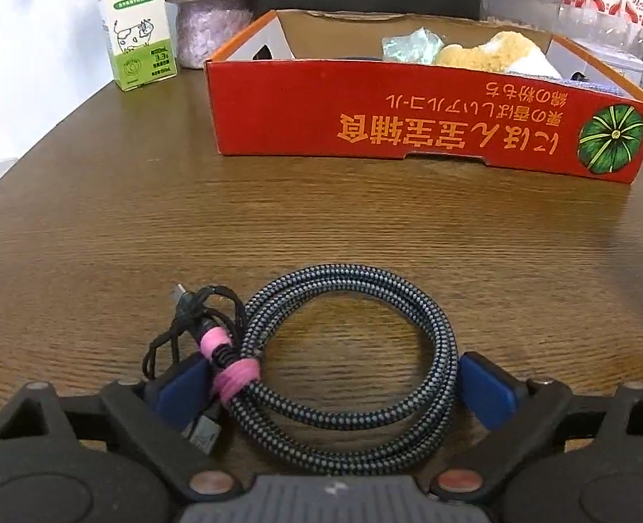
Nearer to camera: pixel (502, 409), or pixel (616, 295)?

The closer one is pixel (502, 409).

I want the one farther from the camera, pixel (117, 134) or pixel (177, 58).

The more distant is pixel (177, 58).

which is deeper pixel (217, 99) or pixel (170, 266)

That would be pixel (217, 99).

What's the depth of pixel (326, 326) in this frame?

Roughly 18 centimeters from the viewpoint.

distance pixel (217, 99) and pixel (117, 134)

Approximately 14 centimeters.

